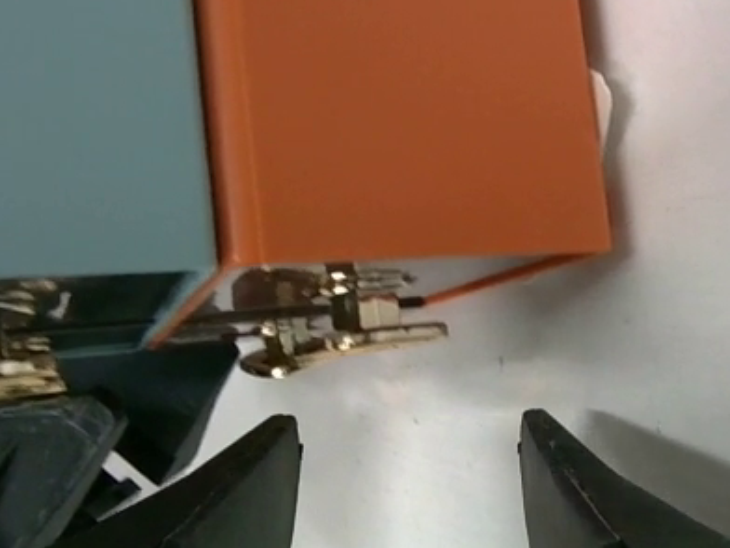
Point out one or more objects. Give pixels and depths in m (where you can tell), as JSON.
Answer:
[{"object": "orange panel", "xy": [397, 66], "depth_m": 0.124}, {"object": "brass handle", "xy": [330, 325]}]

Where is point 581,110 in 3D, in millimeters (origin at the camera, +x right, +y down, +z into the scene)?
(41, -30, 137)

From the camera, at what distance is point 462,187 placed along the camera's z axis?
0.126 metres

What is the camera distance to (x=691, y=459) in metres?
0.123

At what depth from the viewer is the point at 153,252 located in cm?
10.7

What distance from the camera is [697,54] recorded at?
121mm

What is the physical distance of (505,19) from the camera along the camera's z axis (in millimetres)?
133

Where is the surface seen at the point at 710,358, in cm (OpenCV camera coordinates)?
(5.8, 1.4, 11.9)

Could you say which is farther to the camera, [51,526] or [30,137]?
[51,526]

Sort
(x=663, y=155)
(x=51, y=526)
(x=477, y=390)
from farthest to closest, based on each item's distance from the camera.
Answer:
(x=51, y=526) > (x=477, y=390) > (x=663, y=155)

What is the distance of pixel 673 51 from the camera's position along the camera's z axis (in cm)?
12.6

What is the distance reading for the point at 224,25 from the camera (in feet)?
0.376

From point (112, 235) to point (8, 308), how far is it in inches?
1.00

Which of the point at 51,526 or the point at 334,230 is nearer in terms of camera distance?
the point at 334,230

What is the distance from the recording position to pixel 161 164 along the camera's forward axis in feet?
0.359

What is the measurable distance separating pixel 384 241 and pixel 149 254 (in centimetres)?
3.6

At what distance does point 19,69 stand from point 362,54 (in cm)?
4.9
